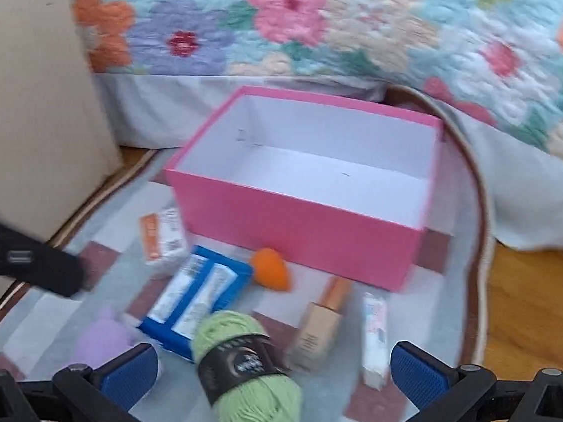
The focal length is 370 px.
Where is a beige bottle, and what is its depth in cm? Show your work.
Pixel: (320, 321)
Opposite edges: (300, 369), (341, 277)
Size in pixels = √((341 − 300)² + (369 − 277)²) = 101 px
True size ≈ 11.0 cm
Distance from the camera = focal length × true size ÷ size in pixels = 370 × 11.0 ÷ 101 = 40.3 cm
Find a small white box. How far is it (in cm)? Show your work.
Pixel: (375, 338)
Opposite edges: (375, 294), (375, 389)
Size in pixels = 389 − 294 = 95 px
True size ≈ 9.7 cm
Distance from the camera = focal length × true size ÷ size in pixels = 370 × 9.7 ÷ 95 = 37.8 cm
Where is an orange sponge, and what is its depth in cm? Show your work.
Pixel: (273, 268)
Opposite edges: (265, 248), (275, 290)
Size in pixels = √((275 − 265)² + (290 − 248)²) = 43 px
True size ≈ 4.9 cm
Distance from the camera = focal length × true size ÷ size in pixels = 370 × 4.9 ÷ 43 = 42.2 cm
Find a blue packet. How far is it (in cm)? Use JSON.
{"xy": [198, 296], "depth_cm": 39.1}
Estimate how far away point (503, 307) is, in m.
0.405
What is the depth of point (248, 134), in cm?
57.2
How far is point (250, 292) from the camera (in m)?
0.432
